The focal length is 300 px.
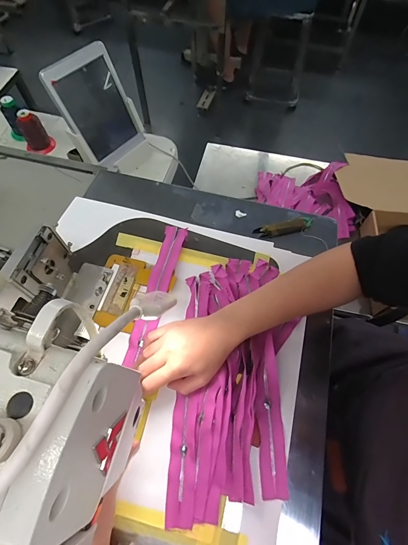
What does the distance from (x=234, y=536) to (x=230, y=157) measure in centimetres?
91.3

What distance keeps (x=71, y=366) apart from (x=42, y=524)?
73mm

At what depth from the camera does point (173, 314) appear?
0.460 metres

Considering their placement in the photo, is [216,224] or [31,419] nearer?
[31,419]

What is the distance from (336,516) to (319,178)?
0.800m

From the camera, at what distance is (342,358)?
1.820 feet

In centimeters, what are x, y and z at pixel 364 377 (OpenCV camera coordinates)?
(26.6, 17.3, 50.3)

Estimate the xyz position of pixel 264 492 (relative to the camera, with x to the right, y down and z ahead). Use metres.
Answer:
(0.072, 0.255, 0.365)

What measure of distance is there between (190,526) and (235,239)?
1.261 ft

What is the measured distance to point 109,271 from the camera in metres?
0.476

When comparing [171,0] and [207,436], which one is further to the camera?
[171,0]

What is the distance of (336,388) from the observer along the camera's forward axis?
1.691 feet

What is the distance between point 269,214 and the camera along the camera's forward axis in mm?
539

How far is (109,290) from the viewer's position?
1.523 feet

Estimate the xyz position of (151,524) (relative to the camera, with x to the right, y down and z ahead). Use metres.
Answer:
(-0.058, 0.280, 0.352)

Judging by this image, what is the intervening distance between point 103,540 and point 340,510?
370 mm

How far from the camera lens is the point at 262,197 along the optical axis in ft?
2.740

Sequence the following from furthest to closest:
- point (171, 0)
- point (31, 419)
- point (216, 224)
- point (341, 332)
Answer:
point (171, 0) > point (341, 332) > point (216, 224) > point (31, 419)

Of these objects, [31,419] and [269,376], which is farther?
[269,376]

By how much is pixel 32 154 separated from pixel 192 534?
26.65 inches

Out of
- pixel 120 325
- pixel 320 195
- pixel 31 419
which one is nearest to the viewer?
pixel 31 419

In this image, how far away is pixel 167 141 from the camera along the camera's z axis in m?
0.790

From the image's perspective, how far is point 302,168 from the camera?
36.71 inches
